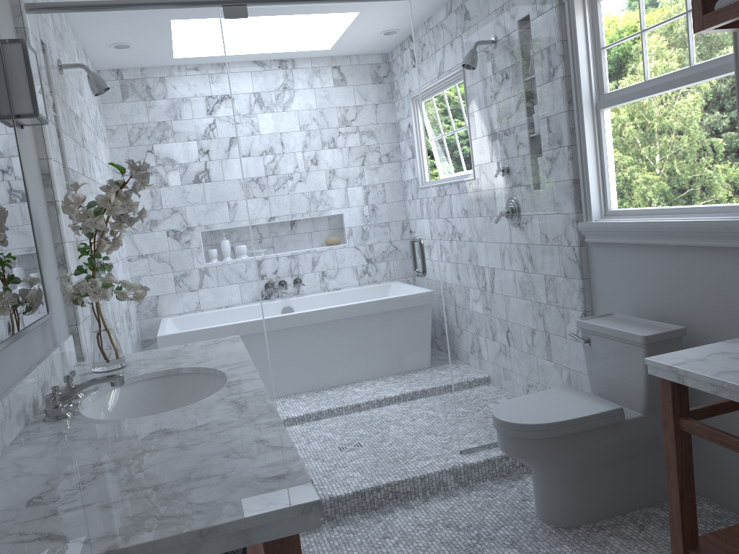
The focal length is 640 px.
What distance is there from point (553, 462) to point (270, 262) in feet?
15.4

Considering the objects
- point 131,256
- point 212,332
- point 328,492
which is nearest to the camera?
point 328,492

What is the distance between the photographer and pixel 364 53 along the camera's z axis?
778cm

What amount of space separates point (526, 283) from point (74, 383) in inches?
173

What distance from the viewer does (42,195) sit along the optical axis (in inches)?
94.2

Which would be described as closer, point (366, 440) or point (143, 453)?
point (143, 453)

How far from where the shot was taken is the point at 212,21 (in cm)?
744

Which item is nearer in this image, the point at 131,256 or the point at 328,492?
the point at 328,492

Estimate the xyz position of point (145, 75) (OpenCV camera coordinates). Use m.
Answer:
(-2.57, -2.31, 7.34)

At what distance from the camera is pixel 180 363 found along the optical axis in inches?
87.0

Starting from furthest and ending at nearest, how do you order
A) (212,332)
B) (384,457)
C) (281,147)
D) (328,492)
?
(281,147)
(212,332)
(384,457)
(328,492)

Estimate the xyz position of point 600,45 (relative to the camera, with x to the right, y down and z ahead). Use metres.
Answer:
(1.04, -1.05, 2.90)

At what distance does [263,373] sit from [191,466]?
4.55 metres

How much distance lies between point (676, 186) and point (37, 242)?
44.1 ft

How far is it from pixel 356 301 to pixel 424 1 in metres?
3.43

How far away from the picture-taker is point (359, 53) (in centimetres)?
776

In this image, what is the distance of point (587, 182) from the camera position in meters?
2.99

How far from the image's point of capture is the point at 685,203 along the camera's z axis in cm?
1310

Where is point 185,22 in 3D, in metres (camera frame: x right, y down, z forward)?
(-2.13, -2.95, 7.40)

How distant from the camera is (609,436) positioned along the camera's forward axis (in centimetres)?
244

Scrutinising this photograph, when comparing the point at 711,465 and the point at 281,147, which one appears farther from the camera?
the point at 281,147

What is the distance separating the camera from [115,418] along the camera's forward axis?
6.49ft

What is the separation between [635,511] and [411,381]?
10.9 feet
